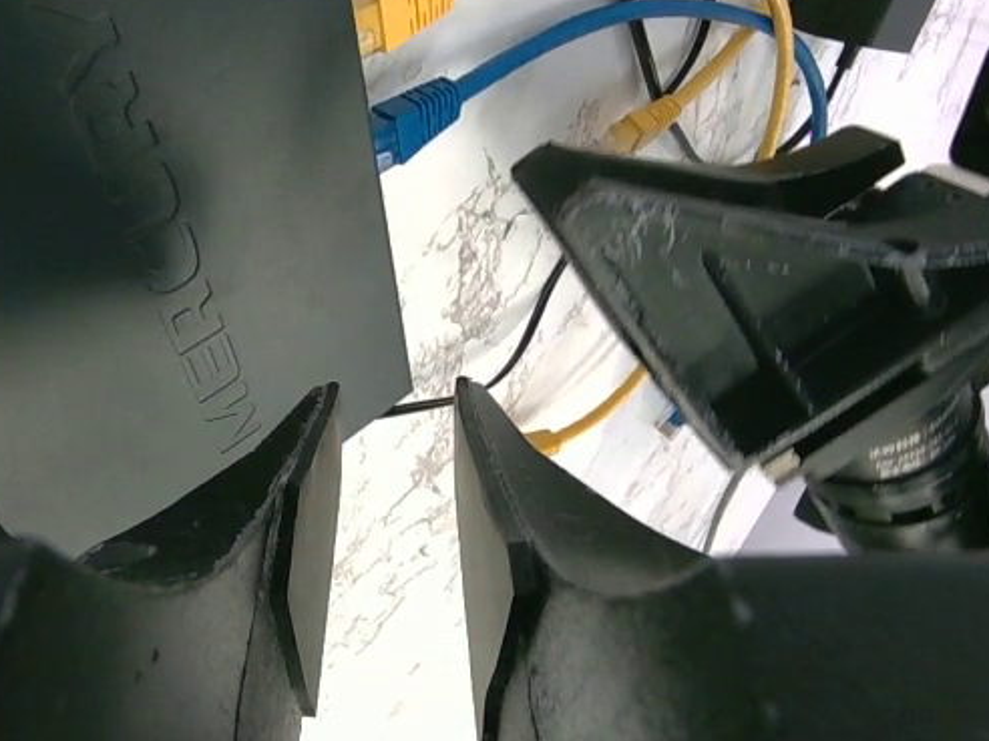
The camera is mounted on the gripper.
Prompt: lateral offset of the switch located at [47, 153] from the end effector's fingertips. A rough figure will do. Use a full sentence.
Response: The left-right offset of the switch located at [47, 153] with respect to the end effector is 5 centimeters left.

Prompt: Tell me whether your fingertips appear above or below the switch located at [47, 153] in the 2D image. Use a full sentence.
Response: The fingertips appear below the switch located at [47, 153] in the 2D image.

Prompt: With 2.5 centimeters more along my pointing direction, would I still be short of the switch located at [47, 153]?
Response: no

